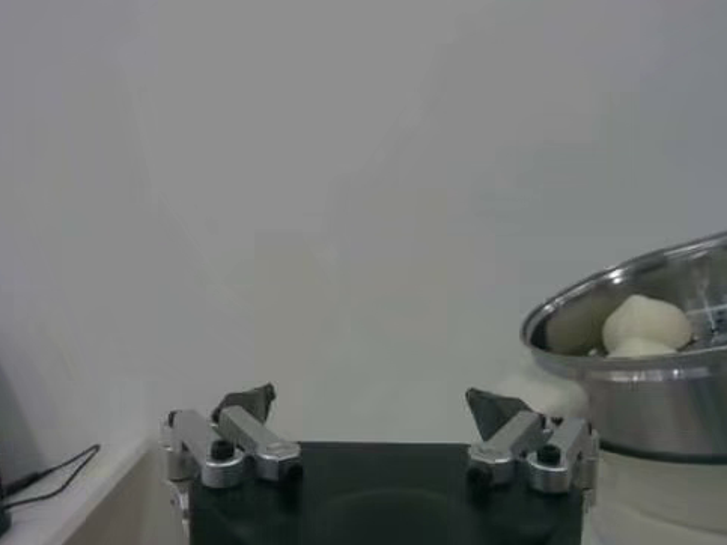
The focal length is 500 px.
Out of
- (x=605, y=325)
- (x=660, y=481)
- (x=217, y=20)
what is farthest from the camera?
(x=217, y=20)

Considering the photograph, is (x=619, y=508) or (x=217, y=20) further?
(x=217, y=20)

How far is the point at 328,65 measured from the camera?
2.248ft

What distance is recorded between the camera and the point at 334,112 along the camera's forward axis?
0.688 meters

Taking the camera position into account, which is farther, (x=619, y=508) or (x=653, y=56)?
(x=653, y=56)

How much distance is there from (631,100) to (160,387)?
788 millimetres

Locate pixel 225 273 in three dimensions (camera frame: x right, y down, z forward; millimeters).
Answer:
(-196, 1, 697)

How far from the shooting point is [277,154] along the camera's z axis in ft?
2.258

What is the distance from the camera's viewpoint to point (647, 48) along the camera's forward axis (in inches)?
27.67

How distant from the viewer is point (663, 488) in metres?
0.338

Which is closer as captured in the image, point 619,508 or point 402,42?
point 619,508

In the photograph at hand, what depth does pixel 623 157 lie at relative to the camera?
27.94 inches

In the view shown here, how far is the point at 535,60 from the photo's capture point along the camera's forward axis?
0.698m

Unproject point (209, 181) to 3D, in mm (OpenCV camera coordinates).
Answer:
(-215, -127, 687)

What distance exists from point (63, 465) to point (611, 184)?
0.878m

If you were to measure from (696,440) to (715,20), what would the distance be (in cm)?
67.1

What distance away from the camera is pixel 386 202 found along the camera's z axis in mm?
698

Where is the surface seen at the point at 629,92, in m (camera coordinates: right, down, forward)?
(0.377, -0.254, 0.705)

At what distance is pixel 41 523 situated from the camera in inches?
20.16

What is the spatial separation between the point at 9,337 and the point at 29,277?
0.306 ft

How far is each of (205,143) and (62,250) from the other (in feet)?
0.833

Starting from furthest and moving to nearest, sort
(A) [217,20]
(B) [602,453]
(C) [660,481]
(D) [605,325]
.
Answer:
(A) [217,20]
(D) [605,325]
(B) [602,453]
(C) [660,481]

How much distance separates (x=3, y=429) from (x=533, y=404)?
746 mm
